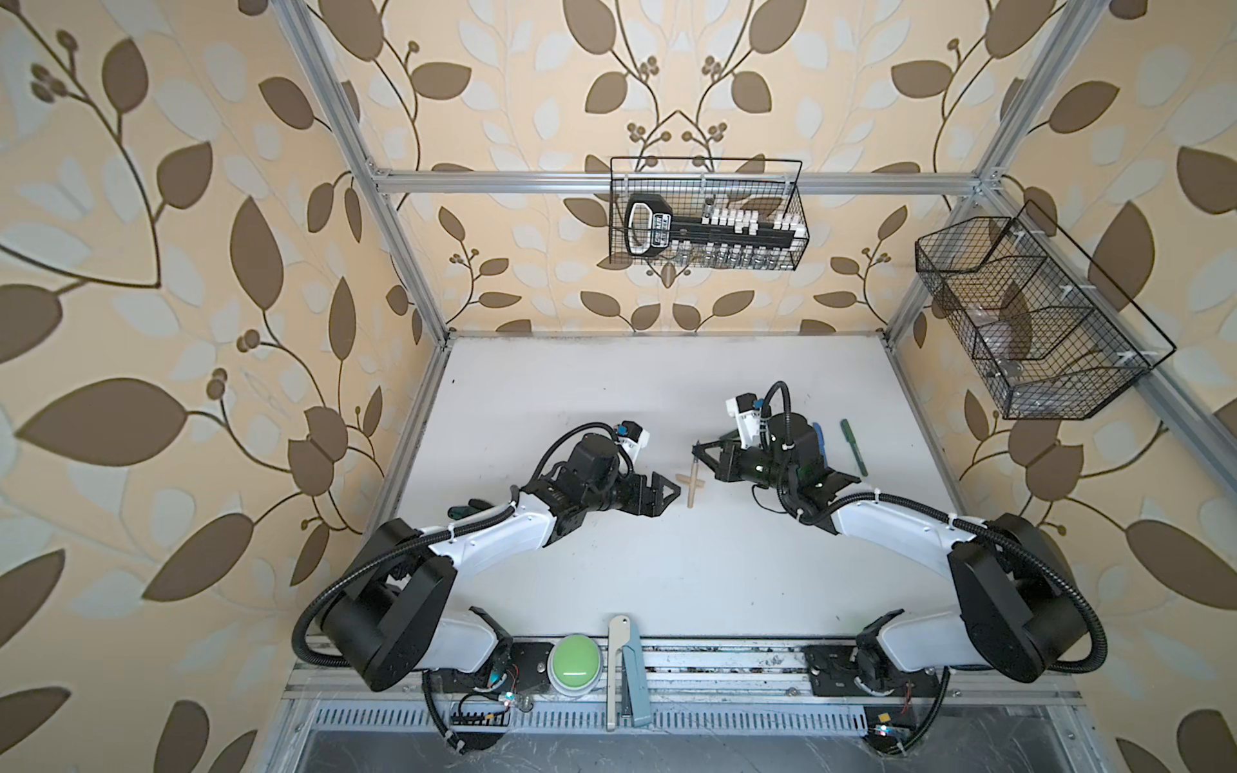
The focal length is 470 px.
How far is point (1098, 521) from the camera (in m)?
0.702
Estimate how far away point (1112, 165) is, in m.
0.685
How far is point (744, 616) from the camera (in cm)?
80.2
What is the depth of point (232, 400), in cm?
64.4
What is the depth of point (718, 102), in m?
0.832
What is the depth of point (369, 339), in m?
0.969
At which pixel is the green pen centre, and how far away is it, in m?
(844, 424), 1.046 m
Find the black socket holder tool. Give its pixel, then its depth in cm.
(650, 227), 84.8 cm
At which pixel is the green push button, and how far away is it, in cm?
(575, 663), 73.8 cm
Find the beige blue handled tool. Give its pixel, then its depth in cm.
(624, 639), 74.6 cm
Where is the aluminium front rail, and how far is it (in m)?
(686, 669), 0.763 m
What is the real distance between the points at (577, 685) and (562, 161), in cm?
90.8
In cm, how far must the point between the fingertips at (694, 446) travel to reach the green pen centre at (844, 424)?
40.5
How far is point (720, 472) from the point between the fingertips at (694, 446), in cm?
10.5
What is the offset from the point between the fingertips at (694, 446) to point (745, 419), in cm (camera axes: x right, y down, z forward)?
7.7, -5.5, -6.3
